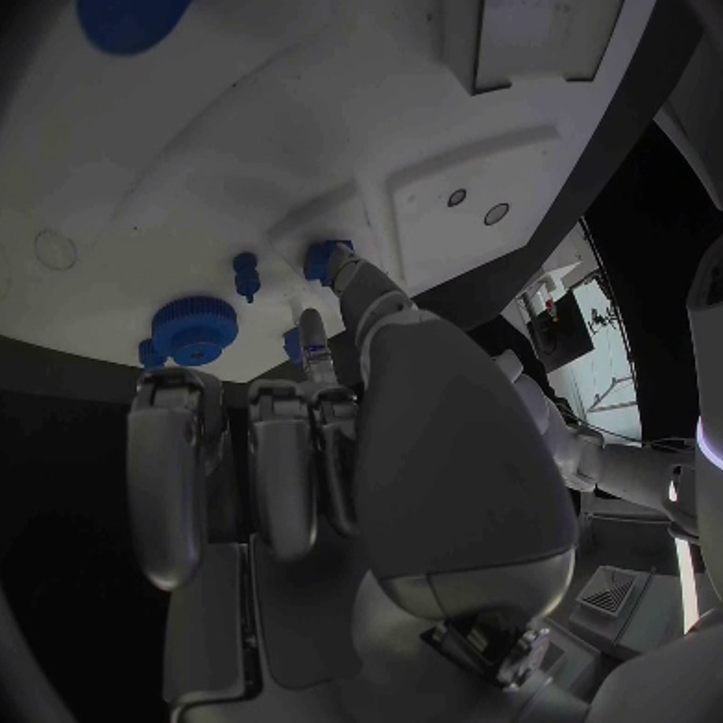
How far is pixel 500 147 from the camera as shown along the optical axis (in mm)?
106

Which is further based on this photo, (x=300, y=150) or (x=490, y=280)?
(x=490, y=280)

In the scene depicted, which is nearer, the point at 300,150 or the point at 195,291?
the point at 300,150

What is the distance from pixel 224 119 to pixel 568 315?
1.79 metres

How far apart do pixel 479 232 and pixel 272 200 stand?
0.538 ft

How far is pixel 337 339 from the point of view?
31.7cm

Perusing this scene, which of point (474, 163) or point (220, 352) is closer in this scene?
point (474, 163)

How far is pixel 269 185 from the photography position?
0.10 metres

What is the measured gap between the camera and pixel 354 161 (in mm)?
103

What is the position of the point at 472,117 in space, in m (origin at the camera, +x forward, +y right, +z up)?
(0.092, 0.054, 0.097)

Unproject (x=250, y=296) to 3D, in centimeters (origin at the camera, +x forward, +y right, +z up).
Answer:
(13.1, -6.3, 2.9)

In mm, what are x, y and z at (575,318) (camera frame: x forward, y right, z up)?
(1171, 1327, 208)

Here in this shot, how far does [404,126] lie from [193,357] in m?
0.18

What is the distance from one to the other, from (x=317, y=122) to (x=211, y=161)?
43 millimetres

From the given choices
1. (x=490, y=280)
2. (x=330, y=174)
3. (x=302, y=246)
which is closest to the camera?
(x=330, y=174)

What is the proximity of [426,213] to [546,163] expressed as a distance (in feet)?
0.32

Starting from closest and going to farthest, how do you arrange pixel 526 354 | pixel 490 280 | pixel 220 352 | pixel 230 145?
pixel 230 145
pixel 220 352
pixel 490 280
pixel 526 354

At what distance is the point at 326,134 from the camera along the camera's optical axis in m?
0.09

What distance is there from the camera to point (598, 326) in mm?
2056

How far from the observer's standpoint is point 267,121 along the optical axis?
0.07 metres

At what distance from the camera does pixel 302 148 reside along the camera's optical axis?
3.46 inches

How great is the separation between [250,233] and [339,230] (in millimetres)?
49

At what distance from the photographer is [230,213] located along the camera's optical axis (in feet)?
0.33
